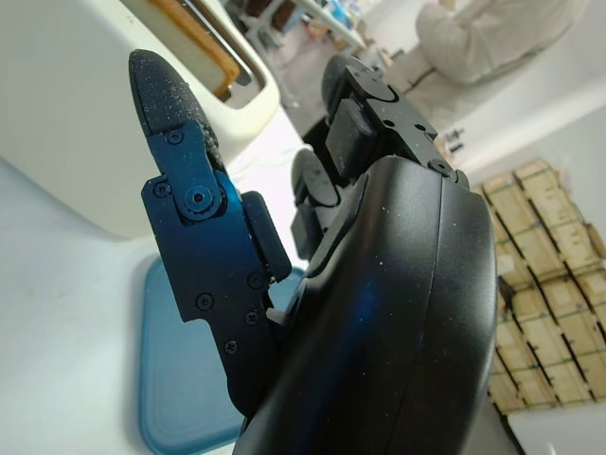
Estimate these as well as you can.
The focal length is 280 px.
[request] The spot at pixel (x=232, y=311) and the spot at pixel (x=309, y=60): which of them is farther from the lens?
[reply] The spot at pixel (x=309, y=60)
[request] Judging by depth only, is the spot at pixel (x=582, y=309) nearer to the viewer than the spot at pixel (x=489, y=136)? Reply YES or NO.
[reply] YES
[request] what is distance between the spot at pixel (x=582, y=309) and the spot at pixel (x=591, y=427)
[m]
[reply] Approximately 1.3 meters
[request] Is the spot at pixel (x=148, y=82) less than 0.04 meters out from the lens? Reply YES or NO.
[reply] NO
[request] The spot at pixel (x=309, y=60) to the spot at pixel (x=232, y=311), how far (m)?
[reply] Approximately 3.1 meters
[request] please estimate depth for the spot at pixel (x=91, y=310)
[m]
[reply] Approximately 0.2 meters
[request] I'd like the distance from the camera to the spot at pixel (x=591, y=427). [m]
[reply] Approximately 2.8 meters
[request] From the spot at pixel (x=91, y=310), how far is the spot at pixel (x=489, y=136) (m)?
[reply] Approximately 4.2 meters
